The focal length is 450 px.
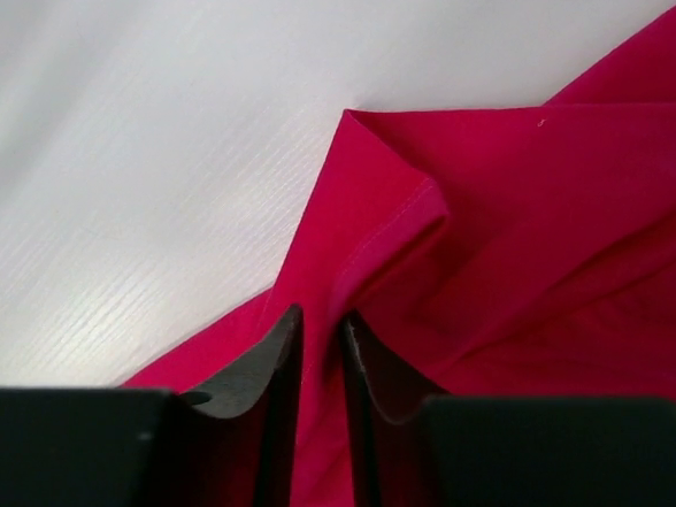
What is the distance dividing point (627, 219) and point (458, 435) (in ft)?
0.40

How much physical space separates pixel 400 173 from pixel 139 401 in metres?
0.13

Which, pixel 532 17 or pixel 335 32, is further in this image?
pixel 335 32

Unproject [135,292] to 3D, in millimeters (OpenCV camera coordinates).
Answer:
(-96, 18, 209)

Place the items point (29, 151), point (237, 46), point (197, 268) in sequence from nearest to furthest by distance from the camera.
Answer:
point (237, 46), point (197, 268), point (29, 151)

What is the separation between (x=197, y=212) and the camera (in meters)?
0.19

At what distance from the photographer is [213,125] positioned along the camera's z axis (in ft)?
0.60

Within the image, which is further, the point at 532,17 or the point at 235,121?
the point at 235,121

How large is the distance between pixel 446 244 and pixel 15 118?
0.733ft

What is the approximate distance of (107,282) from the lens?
8.46 inches

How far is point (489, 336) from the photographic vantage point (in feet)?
0.47

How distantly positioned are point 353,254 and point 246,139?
0.06 m

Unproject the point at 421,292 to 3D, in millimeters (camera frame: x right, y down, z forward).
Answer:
(28, 13, 152)

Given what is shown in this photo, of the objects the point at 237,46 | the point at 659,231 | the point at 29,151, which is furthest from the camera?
the point at 29,151

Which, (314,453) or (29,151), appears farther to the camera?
(29,151)

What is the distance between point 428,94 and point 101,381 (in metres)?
0.21

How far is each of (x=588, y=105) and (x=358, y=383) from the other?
0.11 m

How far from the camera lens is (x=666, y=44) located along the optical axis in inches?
4.89

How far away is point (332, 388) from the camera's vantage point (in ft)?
0.52

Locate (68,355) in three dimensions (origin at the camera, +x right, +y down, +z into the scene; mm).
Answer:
(-142, 54, 232)

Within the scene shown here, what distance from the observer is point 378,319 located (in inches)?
6.13

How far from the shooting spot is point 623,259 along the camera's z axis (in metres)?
0.13

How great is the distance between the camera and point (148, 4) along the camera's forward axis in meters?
0.19
